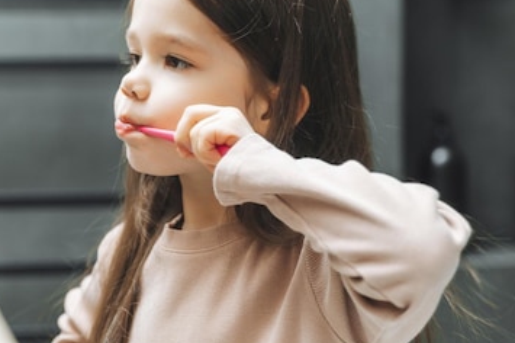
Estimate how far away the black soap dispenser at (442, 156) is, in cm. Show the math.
Edges: (445, 113), (445, 202)
Physical size ≈ 12.0 cm
Apparent size = 202 − 113 = 89 px
Focal length ≈ 1050 px
Distance = focal length × physical size ÷ apparent size = 1050 × 12.0 ÷ 89 = 141.6 cm
